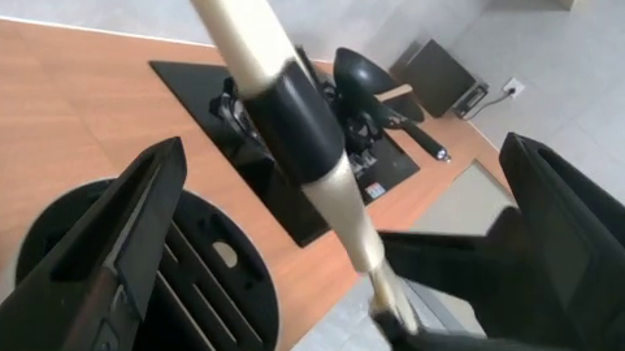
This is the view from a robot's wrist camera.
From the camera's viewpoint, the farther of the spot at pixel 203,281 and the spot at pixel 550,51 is the spot at pixel 550,51.
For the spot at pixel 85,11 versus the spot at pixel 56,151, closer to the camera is the spot at pixel 56,151.
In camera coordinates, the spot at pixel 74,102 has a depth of fifty-four centimetres.
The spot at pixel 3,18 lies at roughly fifty-five centimetres from the camera.
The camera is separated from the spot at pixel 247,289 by twenty-four centimetres.
